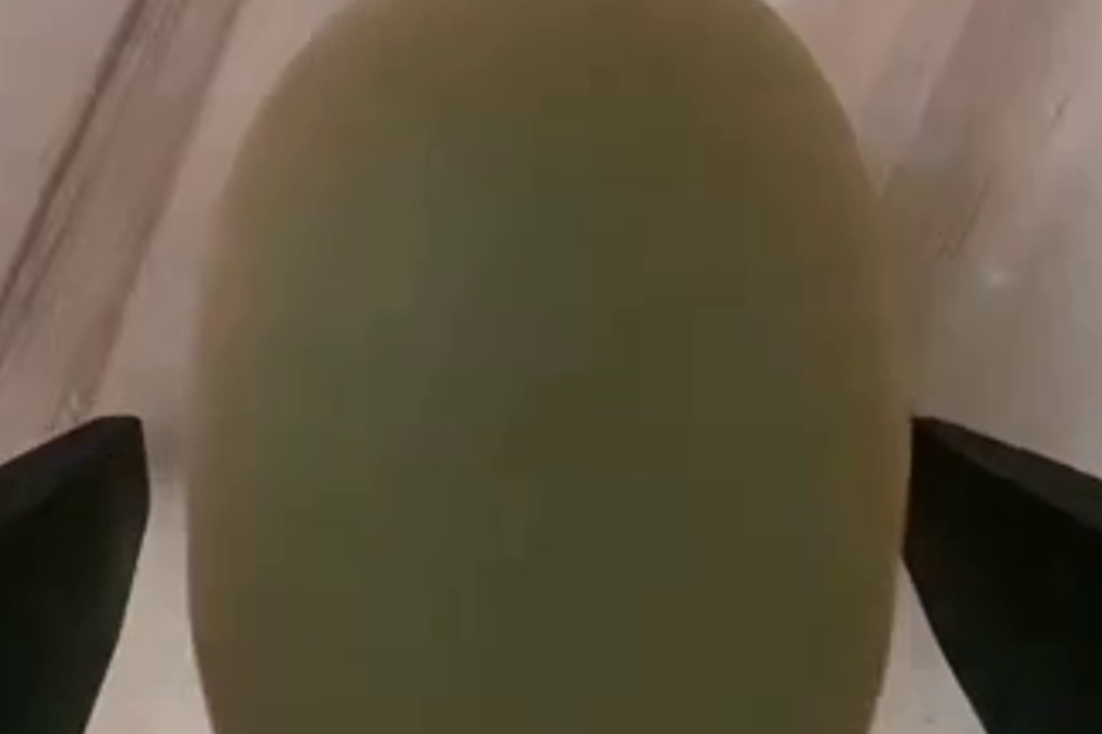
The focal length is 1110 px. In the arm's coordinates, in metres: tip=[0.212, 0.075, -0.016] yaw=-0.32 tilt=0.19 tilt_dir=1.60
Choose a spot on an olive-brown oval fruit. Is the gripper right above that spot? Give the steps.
Olive-brown oval fruit: pixel (551, 390)
Where the gripper would land: (531, 475)
Error right in the image ≈ 0.000 m
Error up in the image ≈ 0.019 m
Image right, in the arm's axes = (cos(yaw), sin(yaw)) = (cos(-0.32), sin(-0.32)) = (0.949, -0.315)
Image up, in the arm's axes = (-sin(yaw), cos(yaw)) = (0.315, 0.949)
Move = error right * image right + error up * image up = 0.000 * (0.949, -0.315) + 0.019 * (0.315, 0.949) = (0.006, 0.018) m
New position = tip + move = (0.212, 0.075) + (0.006, 0.018) = (0.218, 0.093) m
Length of the move = sqrt(0.006^2 + 0.018^2) = 0.019 m
Lined up (within 0.02 m)? 0.019 < 0.02, so yes
